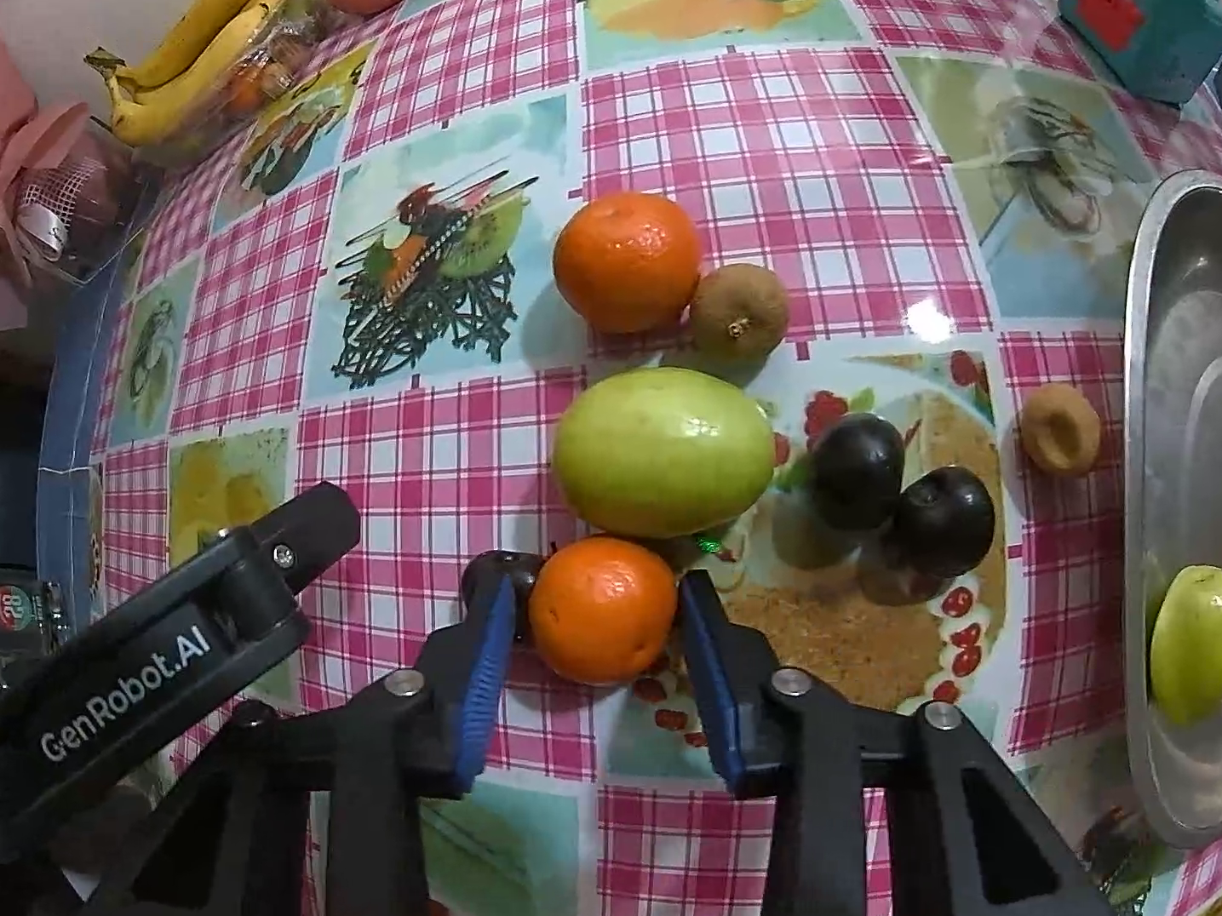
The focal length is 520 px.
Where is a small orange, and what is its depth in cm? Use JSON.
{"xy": [628, 255], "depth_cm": 12.0}
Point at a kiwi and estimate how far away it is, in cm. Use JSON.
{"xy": [737, 317], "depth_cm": 11.7}
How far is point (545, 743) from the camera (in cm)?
13.8
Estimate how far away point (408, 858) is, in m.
0.044
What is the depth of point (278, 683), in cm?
17.4
